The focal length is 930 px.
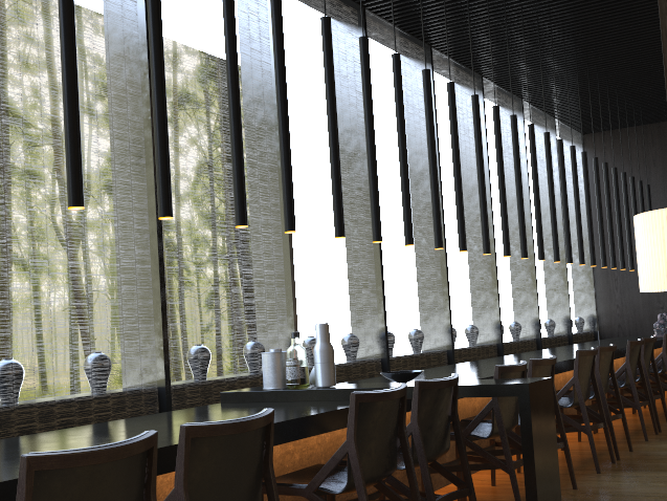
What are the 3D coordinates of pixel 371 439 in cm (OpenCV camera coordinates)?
(15, 74, 361)

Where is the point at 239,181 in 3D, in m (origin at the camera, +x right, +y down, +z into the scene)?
(-0.44, -0.32, 4.38)

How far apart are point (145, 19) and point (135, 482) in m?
3.94

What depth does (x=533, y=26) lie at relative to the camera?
9.32 metres

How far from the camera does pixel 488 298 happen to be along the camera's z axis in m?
10.9

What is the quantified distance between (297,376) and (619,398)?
10.5 ft

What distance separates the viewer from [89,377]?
5.25 m

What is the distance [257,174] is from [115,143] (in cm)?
147

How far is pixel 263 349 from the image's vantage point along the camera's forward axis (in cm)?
665

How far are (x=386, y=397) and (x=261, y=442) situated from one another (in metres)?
0.78

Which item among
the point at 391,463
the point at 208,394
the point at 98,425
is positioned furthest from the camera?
the point at 208,394

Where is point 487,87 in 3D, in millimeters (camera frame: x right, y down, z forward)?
(1874, -1980, 11357)

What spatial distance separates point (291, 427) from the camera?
3.89 metres

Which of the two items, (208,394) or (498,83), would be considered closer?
(208,394)

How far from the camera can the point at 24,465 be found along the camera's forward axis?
2.11 metres

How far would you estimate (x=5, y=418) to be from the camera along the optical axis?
4.58 metres

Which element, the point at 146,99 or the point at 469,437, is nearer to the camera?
the point at 469,437

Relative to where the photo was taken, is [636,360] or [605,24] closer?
[636,360]

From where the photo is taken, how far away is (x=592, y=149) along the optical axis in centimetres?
1487

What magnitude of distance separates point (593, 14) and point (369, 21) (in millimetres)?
2218

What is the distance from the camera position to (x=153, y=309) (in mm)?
5613

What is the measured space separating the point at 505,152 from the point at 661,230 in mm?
9472

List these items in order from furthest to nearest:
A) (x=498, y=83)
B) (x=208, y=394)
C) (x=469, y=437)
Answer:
1. (x=498, y=83)
2. (x=208, y=394)
3. (x=469, y=437)
